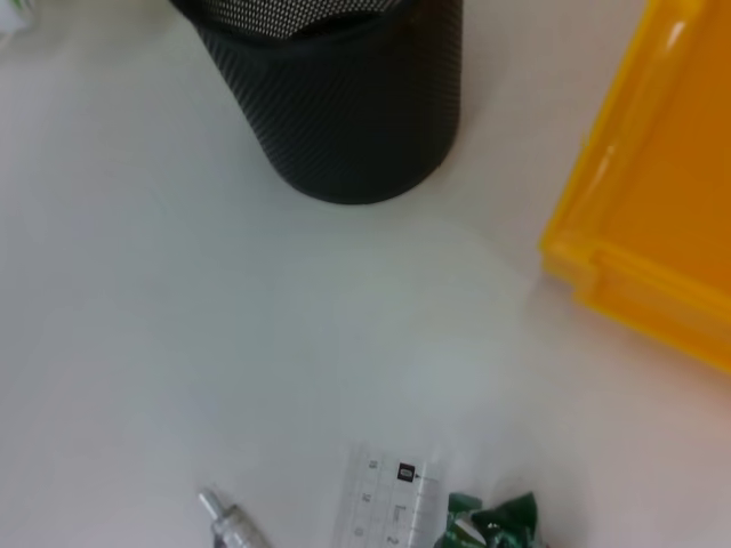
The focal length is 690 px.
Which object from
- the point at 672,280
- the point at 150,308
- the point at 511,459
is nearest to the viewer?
the point at 672,280

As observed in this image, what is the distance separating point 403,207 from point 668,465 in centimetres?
12.4

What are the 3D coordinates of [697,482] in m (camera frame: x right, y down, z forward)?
(0.101, 0.065, 0.218)

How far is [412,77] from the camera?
194 millimetres

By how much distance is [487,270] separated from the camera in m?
0.25

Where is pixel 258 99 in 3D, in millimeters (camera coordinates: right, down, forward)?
(-32, -50, 197)

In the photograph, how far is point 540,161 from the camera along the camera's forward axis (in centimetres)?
25.7

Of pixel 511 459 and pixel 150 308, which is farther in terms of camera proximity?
pixel 150 308

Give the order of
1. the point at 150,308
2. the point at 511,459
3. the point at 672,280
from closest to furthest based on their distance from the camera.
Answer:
1. the point at 672,280
2. the point at 511,459
3. the point at 150,308

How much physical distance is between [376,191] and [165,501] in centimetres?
13.0

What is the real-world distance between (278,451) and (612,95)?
15.5cm

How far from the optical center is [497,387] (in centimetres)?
23.4

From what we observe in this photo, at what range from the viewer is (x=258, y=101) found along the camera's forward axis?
0.650 ft

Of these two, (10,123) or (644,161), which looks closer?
(644,161)

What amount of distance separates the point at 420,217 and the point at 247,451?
0.10 meters

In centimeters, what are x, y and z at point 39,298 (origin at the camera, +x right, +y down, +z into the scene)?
(-12.6, 0.9, 26.4)

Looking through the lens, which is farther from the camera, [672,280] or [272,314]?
[272,314]

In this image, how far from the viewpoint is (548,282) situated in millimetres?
243

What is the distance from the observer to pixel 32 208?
0.28 metres

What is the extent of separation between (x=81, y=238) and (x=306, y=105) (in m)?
0.13

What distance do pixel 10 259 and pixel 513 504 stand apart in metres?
0.21

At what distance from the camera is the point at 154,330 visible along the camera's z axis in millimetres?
255

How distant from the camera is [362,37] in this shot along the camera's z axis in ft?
0.54
